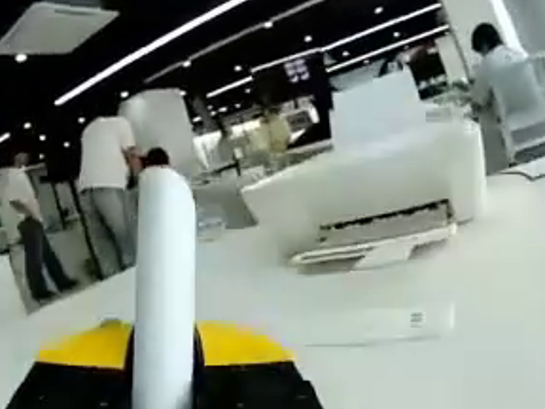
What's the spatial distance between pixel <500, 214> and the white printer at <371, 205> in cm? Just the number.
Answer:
23.0
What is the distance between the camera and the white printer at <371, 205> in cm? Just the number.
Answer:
68.0
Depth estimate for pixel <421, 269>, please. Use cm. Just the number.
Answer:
50.0
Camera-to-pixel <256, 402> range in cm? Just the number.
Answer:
7.7
